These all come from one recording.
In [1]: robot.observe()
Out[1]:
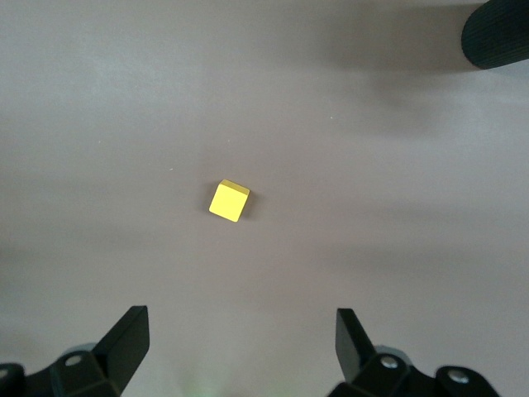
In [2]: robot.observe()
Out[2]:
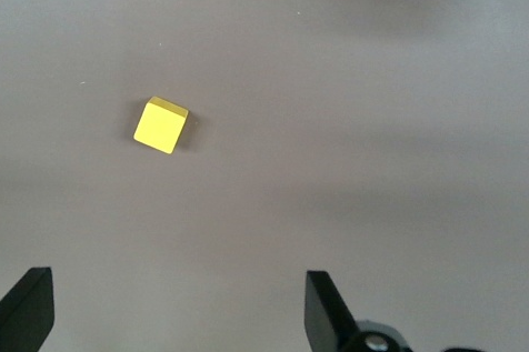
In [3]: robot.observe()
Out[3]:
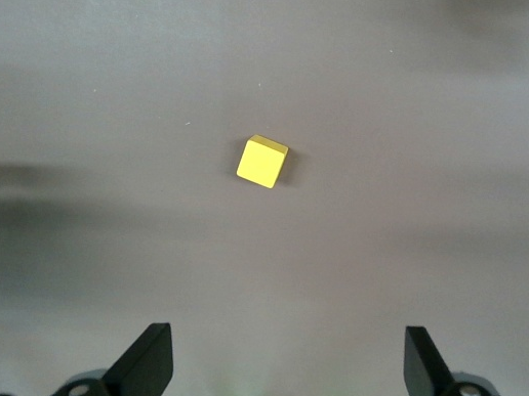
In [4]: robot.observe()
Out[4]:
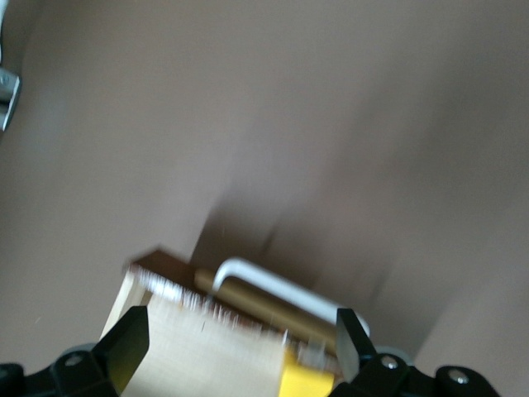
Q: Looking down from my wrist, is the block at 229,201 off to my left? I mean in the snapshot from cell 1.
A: yes
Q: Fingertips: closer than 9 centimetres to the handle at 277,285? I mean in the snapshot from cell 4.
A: no
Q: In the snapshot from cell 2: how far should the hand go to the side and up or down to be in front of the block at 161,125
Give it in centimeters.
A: 4.5 centimetres to the left and 1.9 centimetres up should do it.
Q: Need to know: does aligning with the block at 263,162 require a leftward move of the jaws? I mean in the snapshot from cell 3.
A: yes
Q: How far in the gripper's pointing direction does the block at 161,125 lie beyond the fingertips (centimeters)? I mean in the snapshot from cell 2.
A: Approx. 35.5 centimetres.
